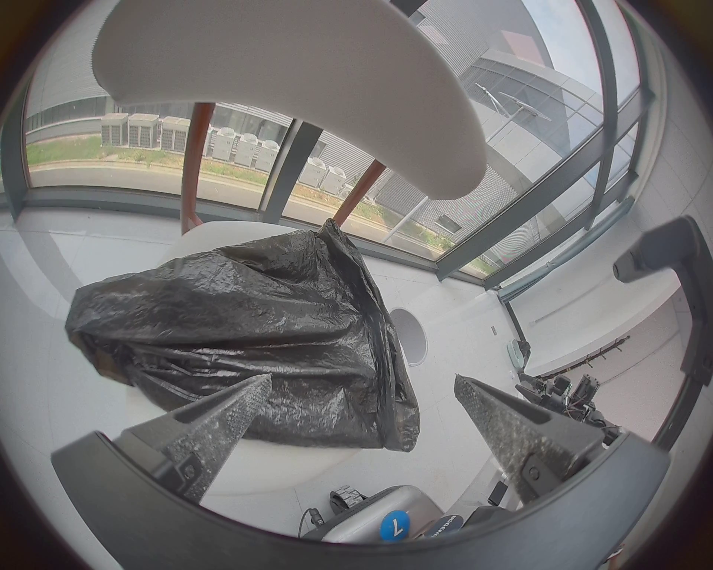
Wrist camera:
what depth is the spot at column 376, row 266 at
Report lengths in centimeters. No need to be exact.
About 117 cm.
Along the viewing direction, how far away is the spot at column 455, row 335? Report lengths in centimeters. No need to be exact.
About 133 cm.
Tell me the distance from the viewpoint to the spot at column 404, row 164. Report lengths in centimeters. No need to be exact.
About 24 cm.
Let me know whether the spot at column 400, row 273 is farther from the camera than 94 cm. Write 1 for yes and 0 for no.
1
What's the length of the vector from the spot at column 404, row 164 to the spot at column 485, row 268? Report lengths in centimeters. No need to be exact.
About 252 cm.
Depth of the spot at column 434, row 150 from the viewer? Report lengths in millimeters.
About 210 mm.
